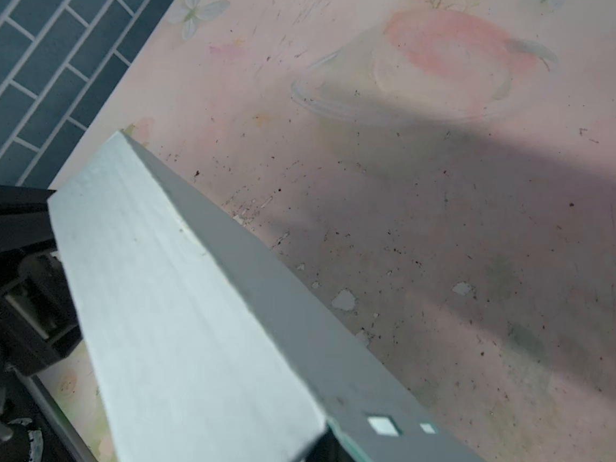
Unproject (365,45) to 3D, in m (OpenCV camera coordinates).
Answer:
(0.068, -0.200, 0.411)

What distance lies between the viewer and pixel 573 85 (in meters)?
0.30

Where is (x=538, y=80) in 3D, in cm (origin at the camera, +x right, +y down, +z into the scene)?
(21.4, -13.0, 31.7)

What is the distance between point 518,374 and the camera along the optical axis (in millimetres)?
259

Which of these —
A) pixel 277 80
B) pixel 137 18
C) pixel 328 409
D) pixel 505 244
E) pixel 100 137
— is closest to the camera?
pixel 328 409

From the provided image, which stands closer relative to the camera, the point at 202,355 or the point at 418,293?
the point at 202,355

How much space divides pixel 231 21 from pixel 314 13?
134 mm

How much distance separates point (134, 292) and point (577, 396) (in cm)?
28.5

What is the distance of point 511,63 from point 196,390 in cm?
38.2

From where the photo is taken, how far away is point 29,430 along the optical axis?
41.1 cm

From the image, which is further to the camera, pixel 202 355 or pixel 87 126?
pixel 87 126

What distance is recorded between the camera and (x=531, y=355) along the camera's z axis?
0.848ft

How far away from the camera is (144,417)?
84 mm

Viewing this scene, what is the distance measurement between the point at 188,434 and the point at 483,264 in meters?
0.27

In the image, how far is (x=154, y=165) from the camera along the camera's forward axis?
14.5 cm

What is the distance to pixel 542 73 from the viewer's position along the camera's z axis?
1.042 feet

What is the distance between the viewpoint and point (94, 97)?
2.025 ft
